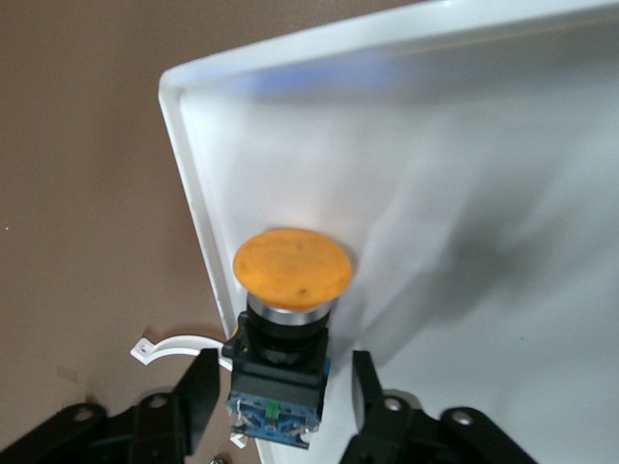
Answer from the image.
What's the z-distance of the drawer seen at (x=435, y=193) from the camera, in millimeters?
About 123 millimeters

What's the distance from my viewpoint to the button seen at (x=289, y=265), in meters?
About 0.129 meters

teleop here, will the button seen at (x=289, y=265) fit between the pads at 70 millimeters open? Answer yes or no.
Yes

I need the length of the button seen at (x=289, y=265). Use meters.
About 0.042 meters

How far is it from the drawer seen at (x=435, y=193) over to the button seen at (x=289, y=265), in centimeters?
About 5.5 centimeters

